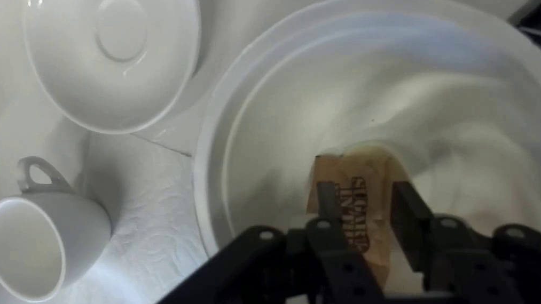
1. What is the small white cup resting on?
The small white cup is lying on a white textured surface.
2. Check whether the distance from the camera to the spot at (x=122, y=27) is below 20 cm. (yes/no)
no
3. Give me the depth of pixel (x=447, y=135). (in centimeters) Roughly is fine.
18 cm
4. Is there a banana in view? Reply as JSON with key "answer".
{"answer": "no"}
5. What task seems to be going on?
The gripper seems to be picking up or placing a small brown packet at a large round white container.
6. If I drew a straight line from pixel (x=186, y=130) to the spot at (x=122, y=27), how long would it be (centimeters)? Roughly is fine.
7 cm
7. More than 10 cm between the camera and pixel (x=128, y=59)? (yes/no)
yes
